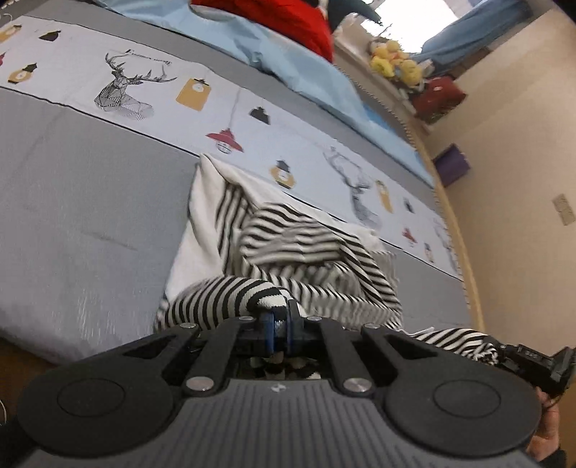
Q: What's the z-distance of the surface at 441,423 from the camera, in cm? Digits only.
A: 4.0
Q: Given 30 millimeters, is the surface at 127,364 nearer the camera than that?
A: No.
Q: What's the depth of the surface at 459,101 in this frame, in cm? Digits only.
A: 126.1
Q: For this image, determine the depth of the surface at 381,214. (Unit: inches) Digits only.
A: 29.0
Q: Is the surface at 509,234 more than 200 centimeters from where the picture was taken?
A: No.
